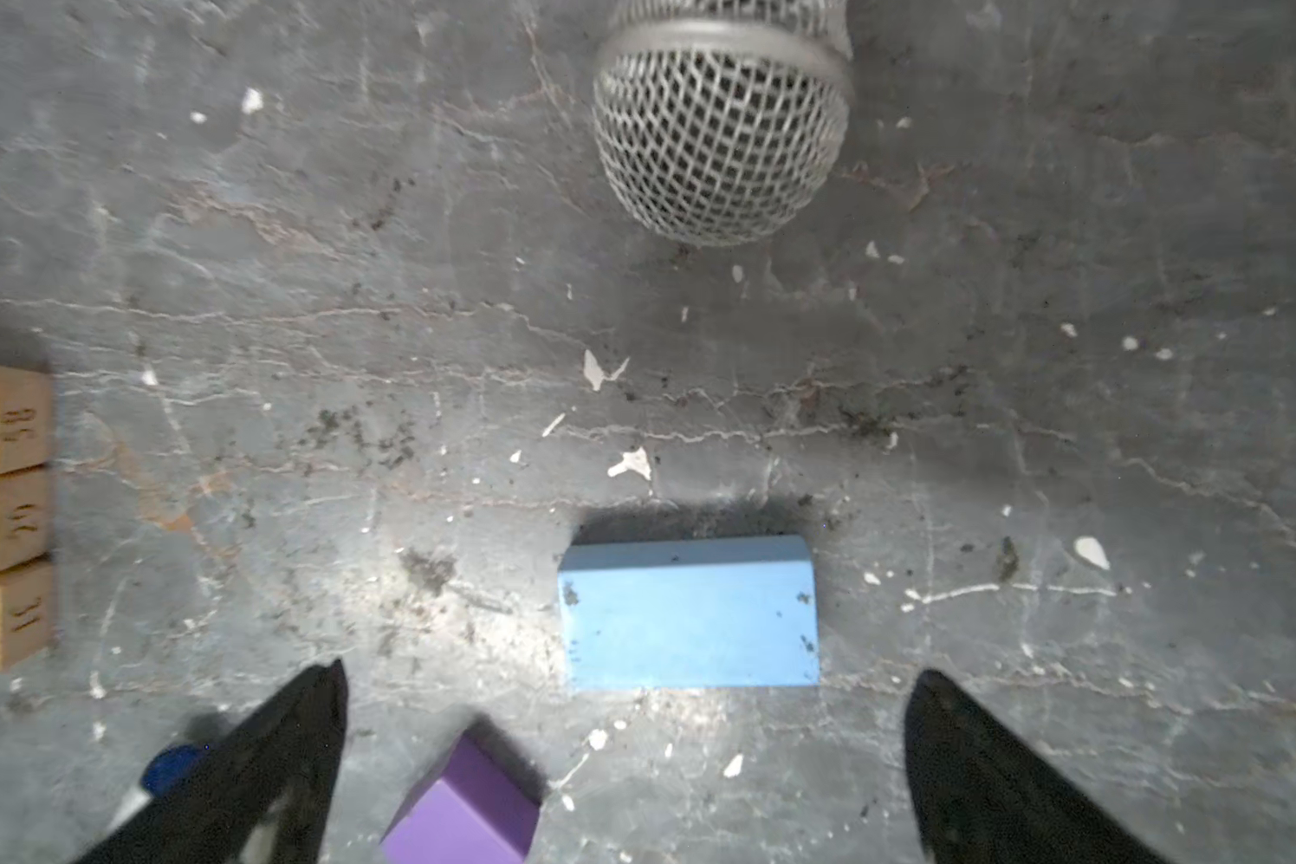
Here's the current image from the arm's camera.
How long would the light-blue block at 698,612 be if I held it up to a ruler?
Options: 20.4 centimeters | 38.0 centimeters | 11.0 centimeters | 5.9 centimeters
5.9 centimeters

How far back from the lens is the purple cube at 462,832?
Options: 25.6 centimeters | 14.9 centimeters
14.9 centimeters

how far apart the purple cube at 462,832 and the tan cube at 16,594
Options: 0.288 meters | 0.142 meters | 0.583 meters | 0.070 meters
0.142 meters

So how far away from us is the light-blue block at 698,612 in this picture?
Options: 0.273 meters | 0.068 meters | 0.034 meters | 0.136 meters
0.136 meters

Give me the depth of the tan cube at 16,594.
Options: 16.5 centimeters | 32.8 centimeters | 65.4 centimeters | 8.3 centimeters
16.5 centimeters

